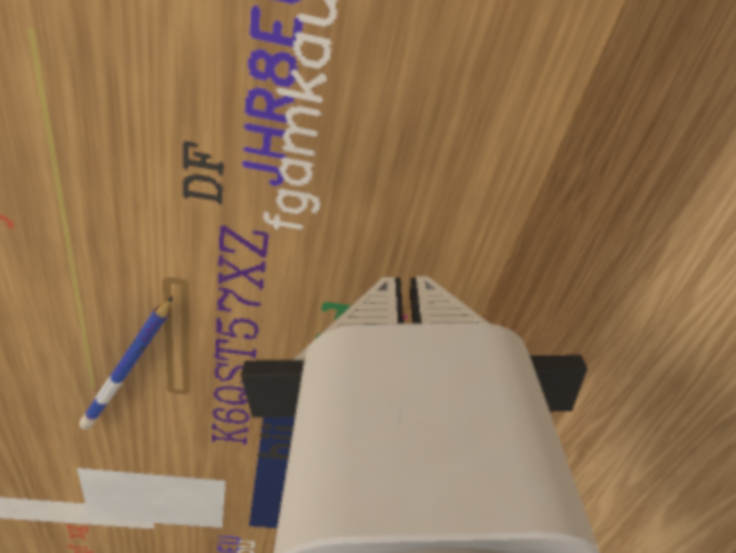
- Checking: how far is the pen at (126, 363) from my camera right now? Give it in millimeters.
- 239 millimeters
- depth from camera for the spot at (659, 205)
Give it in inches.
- 11.0 inches
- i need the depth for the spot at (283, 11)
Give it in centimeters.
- 14.2 centimeters
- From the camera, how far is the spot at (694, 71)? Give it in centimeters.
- 25.9 centimeters
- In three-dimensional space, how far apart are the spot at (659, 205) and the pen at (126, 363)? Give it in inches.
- 12.7 inches
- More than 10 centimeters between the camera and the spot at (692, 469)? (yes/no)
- yes
